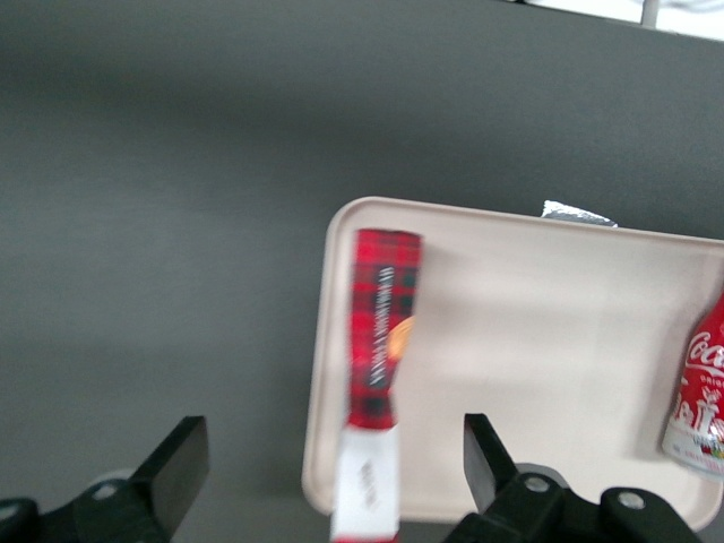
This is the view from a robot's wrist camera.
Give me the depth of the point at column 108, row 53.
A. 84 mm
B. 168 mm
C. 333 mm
C. 333 mm
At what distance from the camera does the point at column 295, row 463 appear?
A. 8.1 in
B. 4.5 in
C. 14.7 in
C. 14.7 in
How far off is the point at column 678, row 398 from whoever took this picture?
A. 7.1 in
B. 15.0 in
B. 15.0 in
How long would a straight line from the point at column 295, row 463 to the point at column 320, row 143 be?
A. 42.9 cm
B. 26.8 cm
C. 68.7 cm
B. 26.8 cm
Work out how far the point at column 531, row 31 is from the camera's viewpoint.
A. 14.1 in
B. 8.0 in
A. 14.1 in
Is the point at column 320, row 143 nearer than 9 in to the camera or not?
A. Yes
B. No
B. No
